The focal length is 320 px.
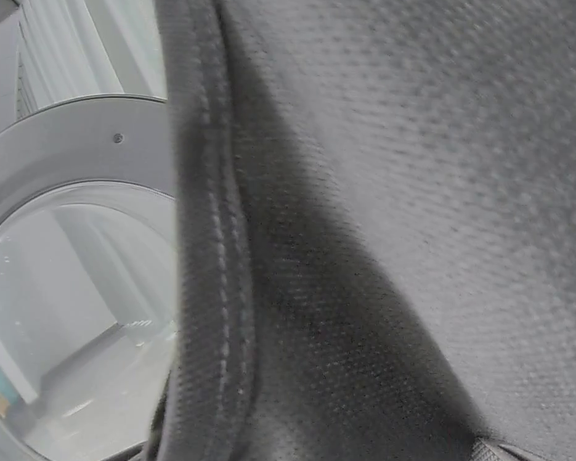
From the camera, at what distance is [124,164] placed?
10.25 inches

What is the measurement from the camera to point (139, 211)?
267 millimetres

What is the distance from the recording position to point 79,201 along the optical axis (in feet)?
0.827

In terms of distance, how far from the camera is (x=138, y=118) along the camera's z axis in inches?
10.36

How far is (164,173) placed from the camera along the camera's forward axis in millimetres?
268

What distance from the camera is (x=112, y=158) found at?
25.8cm

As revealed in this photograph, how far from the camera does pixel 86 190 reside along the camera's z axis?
0.832 feet

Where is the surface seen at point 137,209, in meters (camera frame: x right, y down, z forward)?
(-0.130, -0.020, 0.266)

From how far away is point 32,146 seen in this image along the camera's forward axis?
23.9 cm

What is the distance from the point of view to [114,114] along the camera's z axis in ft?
0.847

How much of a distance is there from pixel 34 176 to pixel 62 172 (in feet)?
0.087

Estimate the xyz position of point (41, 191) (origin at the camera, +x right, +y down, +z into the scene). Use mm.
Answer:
(-211, -39, 241)

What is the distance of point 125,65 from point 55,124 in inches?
50.35

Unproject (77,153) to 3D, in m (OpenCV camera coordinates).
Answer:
(-0.180, -0.071, 0.250)
